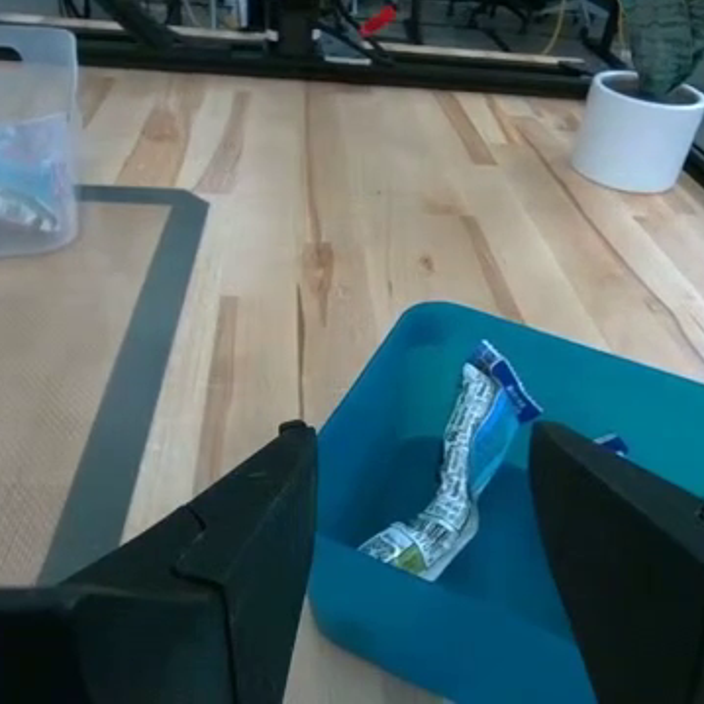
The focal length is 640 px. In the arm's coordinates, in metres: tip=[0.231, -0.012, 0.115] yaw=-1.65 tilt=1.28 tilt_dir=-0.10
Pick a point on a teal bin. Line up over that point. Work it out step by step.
Teal bin: pixel (465, 634)
Spot straight below the gripper: below the picture
Offset right in the picture ~ 0.020 m
Offset up in the picture ~ 0.016 m
Picture right, in the arm's axes = (cos(yaw), sin(yaw)) = (cos(-1.65), sin(-1.65)) = (-0.079, -0.997)
Picture up, in the arm's axes = (-sin(yaw), cos(yaw)) = (0.997, -0.079)
Move = offset right * picture right + offset up * picture up = 0.020 * (-0.079, -0.997) + 0.016 * (0.997, -0.079) = (0.014, -0.021) m
New position = tip + move = (0.231, -0.012) + (0.014, -0.021) = (0.245, -0.033) m
Distance to move = sqrt(0.014**2 + (-0.021)**2) = 0.025 m
Lined up before moving (within 0.02 m)? 0.025 >= 0.02, so no
